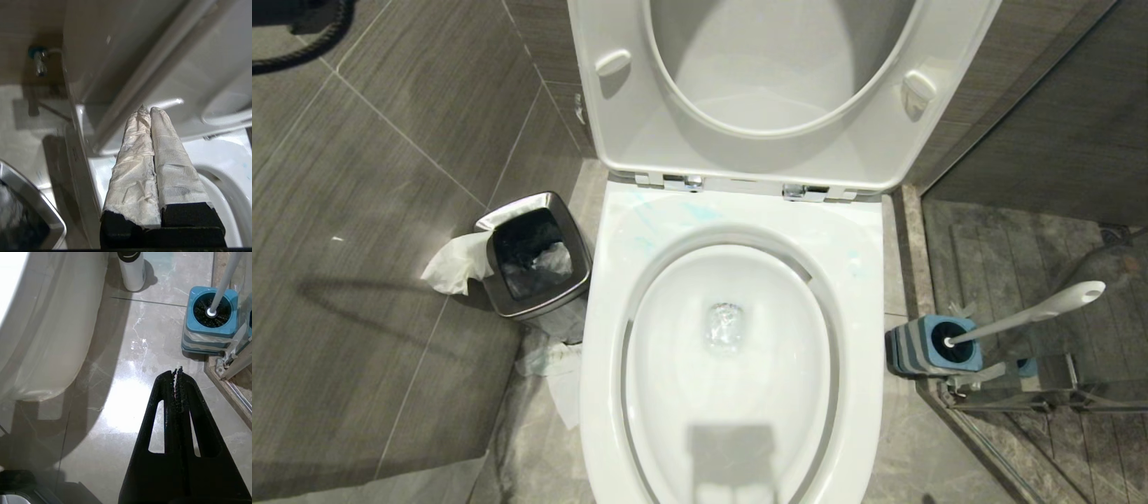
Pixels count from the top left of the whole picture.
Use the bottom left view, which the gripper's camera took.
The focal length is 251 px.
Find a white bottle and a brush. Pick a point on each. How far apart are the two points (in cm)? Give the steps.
White bottle: at (132, 271), depth ≈ 61.1 cm
Brush: at (221, 290), depth ≈ 43.4 cm
Offset across the image ≈ 20.5 cm
Depth offset = 61.1 - 43.4 = 17.7 cm
Distance = √(offset across the image² + depth offset²) = √(20.5² + 17.7²) = 27.1 cm
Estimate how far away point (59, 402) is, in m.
0.660
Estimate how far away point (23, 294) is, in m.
0.289
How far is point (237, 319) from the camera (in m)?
0.497
